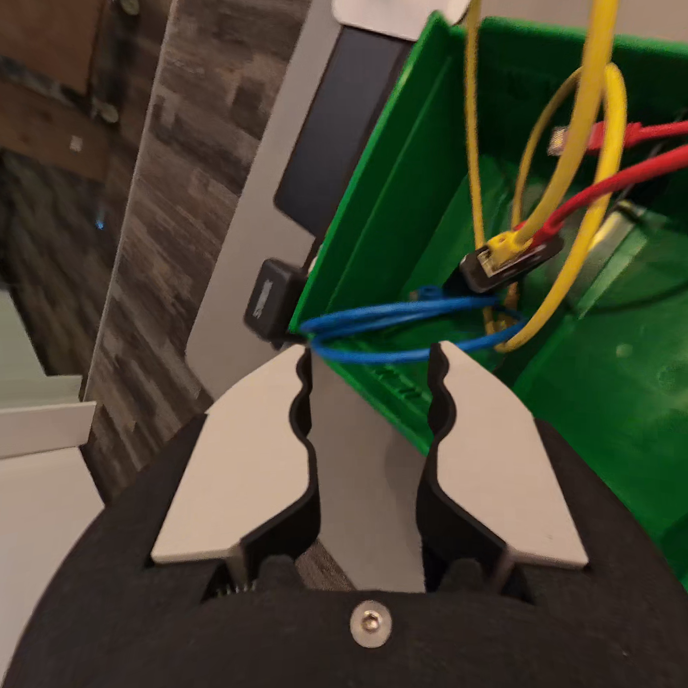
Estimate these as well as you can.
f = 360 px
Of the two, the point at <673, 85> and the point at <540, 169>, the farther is the point at <540, 169>.
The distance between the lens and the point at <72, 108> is 98.8 inches.
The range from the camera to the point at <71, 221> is 127.4 inches.
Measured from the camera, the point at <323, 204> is 16.0 inches away.
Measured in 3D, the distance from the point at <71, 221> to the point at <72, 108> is 40.1 inches.
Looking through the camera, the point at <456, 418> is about 3.5 inches away.
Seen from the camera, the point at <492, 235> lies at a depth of 11.2 inches.
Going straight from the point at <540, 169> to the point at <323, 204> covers 8.7 inches.
